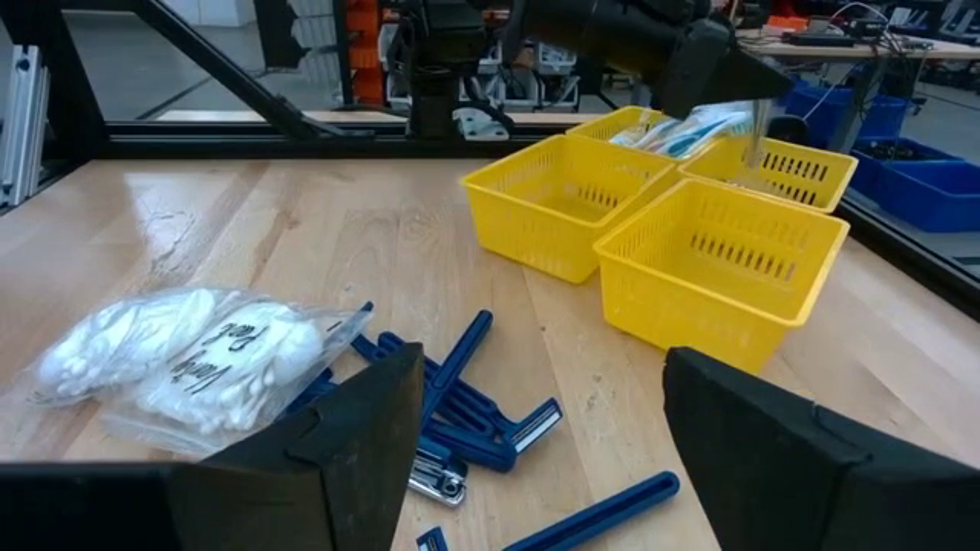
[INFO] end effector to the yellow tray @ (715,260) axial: 0.27 meters
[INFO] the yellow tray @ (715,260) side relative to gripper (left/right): right
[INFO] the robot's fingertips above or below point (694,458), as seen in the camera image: above
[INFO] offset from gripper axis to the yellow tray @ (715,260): 0.16 meters right, 0.07 meters down
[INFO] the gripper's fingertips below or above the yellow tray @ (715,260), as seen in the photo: below
